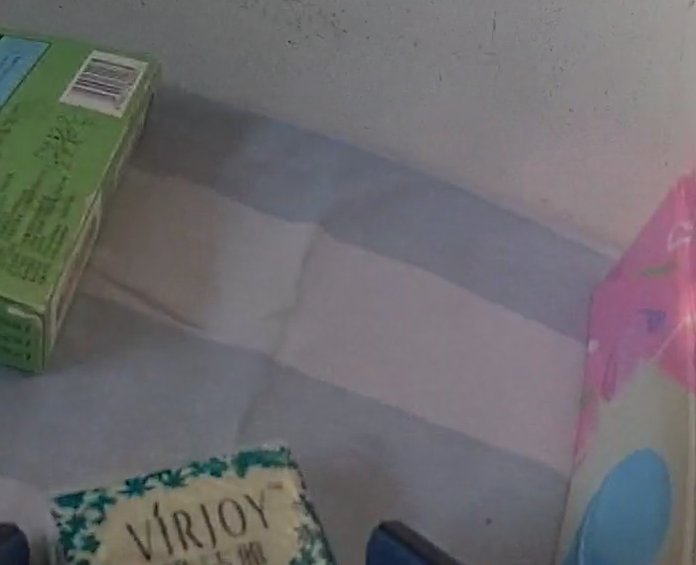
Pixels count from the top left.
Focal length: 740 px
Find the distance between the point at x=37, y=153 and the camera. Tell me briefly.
Estimated at 187 mm.

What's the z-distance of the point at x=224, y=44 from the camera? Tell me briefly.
277 mm.

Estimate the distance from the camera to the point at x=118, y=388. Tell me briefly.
I'd estimate 177 mm.

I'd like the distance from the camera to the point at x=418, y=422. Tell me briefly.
Approximately 203 mm.

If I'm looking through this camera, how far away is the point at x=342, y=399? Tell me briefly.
I'd say 200 mm.

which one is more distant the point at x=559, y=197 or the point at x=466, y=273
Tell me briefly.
The more distant is the point at x=559, y=197.

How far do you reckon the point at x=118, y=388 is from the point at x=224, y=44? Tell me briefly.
Roughly 156 mm.

